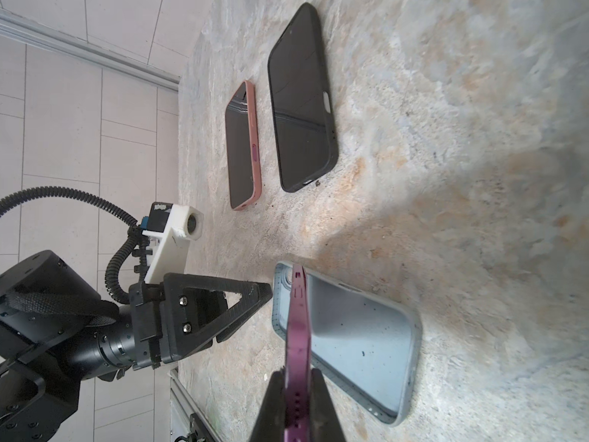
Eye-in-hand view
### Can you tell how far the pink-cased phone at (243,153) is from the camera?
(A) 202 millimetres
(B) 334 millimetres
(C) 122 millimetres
(B) 334 millimetres

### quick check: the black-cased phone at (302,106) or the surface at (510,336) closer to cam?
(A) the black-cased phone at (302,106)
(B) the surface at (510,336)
(B) the surface at (510,336)

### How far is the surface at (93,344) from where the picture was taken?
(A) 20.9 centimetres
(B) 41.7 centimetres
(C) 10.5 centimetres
(A) 20.9 centimetres

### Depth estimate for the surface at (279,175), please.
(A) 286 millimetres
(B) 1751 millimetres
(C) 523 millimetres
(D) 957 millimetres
(A) 286 millimetres

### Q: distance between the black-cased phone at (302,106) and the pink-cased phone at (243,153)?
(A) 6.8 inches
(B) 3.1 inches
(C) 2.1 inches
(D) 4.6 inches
(D) 4.6 inches

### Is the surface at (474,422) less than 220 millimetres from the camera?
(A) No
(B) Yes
(B) Yes

